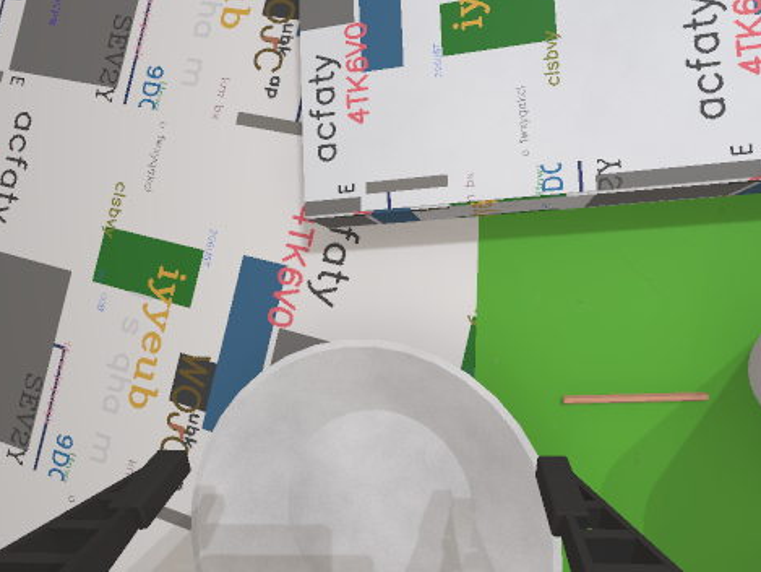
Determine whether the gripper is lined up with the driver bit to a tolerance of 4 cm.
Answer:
no
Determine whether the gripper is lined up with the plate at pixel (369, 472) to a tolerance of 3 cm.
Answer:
no
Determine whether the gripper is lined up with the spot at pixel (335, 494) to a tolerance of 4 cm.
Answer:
no
